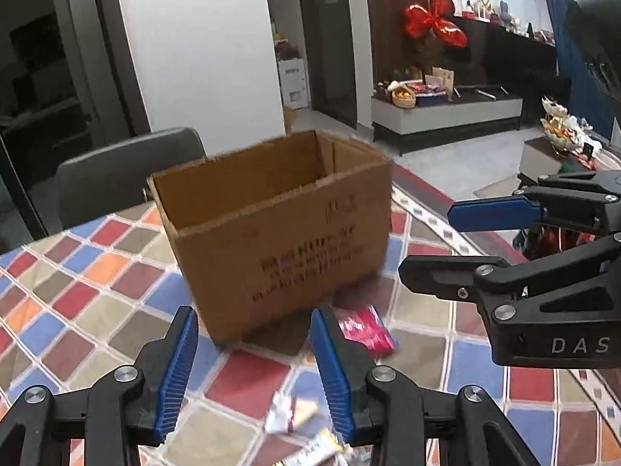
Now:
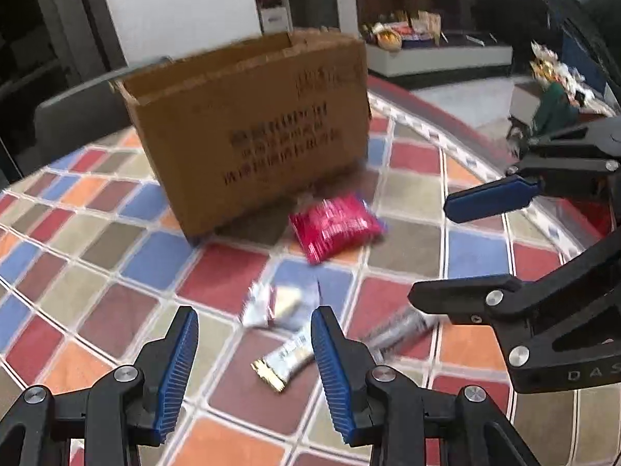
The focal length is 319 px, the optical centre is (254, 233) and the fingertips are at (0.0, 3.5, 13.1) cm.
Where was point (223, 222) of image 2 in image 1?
[248, 330]
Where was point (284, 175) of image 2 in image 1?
[306, 287]
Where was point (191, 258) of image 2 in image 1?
[217, 361]
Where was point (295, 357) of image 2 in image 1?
[311, 461]
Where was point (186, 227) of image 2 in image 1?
[212, 330]
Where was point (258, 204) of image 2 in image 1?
[281, 313]
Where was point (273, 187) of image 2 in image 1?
[296, 298]
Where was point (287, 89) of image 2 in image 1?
[318, 217]
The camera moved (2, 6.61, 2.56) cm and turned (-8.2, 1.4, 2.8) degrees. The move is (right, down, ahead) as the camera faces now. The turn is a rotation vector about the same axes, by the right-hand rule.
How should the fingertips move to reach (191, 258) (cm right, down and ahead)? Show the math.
Same point in image 1: (217, 361)
Lens distortion: too large to triangulate
Depth ≈ 30.1 cm
Right of the camera ≈ -6.1 cm
Down from the camera ≈ 2.4 cm
Offset = (right, down, depth) − fingertips = (-6.1, 2.4, 30.1) − (0.0, 3.5, 13.1) = (-6.1, -1.1, 17.0) cm
Would the fingertips close on that exact spot? no
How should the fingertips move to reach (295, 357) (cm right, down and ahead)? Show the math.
Same point in image 1: (311, 461)
Lens distortion: too large to triangulate
Depth ≈ 20.6 cm
Right of the camera ≈ 2.8 cm
Down from the camera ≈ 8.5 cm
Offset = (right, down, depth) − fingertips = (2.8, 8.5, 20.6) − (0.0, 3.5, 13.1) = (2.8, 5.0, 7.5) cm
Would the fingertips close on that exact spot? no
